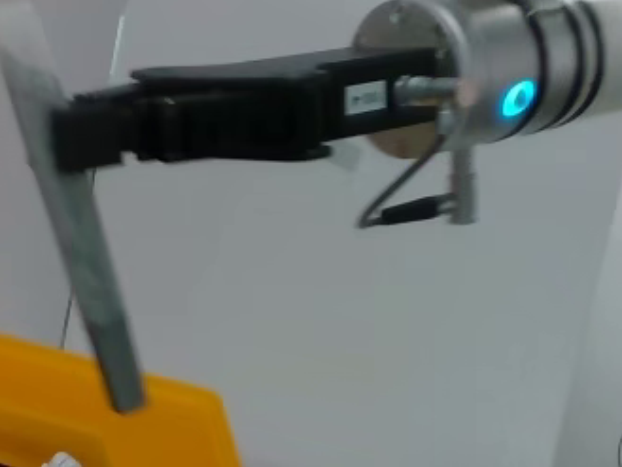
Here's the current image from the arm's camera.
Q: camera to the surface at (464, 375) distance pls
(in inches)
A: Roughly 34.1in from the viewpoint.
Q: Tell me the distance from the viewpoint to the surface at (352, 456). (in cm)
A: The depth is 88.4cm.
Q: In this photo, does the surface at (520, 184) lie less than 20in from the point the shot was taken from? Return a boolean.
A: False
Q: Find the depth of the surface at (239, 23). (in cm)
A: Around 89.6cm.
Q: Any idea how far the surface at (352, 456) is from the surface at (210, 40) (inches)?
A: It's about 13.4in.
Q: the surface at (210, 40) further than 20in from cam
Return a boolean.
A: True
